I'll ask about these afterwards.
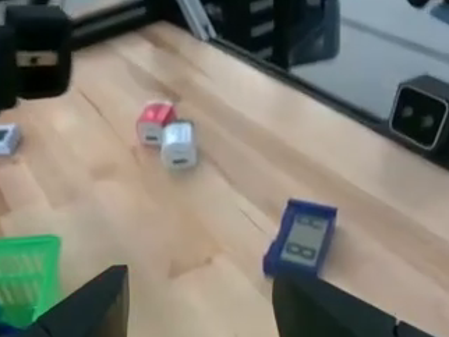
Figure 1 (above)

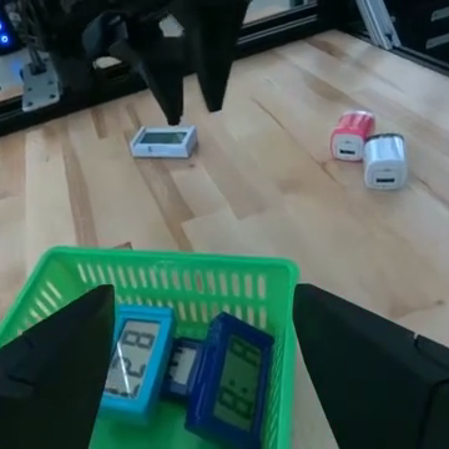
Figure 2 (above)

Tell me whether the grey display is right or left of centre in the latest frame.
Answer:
left
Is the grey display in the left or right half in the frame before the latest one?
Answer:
right
